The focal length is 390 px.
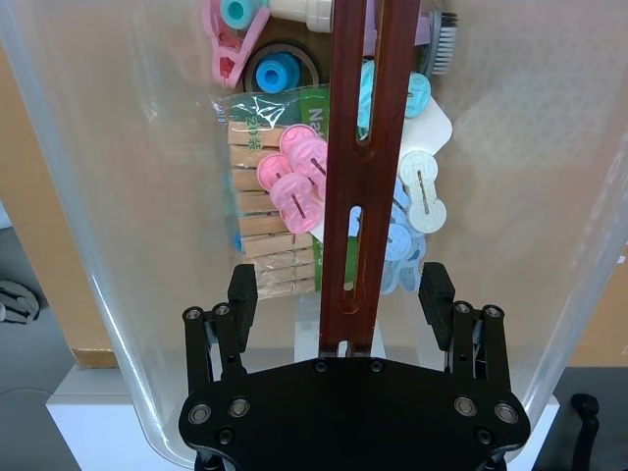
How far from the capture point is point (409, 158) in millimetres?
245

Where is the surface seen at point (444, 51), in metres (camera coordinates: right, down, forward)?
(0.079, -0.110, 0.228)

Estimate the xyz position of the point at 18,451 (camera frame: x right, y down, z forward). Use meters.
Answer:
(-1.031, 0.757, 1.342)

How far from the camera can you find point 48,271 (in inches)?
13.40

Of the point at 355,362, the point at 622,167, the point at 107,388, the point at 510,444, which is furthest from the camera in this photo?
the point at 107,388

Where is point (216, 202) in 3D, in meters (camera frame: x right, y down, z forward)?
(-0.067, -0.024, 0.270)

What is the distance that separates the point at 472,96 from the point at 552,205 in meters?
0.107

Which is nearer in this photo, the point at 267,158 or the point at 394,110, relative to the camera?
the point at 394,110

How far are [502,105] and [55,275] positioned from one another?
38.7cm

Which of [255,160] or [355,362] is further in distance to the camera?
[255,160]

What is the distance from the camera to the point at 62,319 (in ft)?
1.211

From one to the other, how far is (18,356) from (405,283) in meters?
1.264

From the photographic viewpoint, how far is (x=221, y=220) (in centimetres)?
27.7

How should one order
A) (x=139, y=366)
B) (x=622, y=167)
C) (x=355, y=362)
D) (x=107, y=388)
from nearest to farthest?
(x=355, y=362) < (x=139, y=366) < (x=622, y=167) < (x=107, y=388)

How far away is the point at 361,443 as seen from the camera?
100mm

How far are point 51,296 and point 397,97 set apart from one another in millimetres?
378

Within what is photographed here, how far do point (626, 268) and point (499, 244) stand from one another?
128mm

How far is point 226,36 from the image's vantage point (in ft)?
0.706

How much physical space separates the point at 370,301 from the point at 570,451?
158.5 cm

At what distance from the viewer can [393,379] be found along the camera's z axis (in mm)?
118

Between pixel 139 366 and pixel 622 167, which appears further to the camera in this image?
pixel 622 167

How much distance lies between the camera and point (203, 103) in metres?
0.239

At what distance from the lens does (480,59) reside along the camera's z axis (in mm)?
239
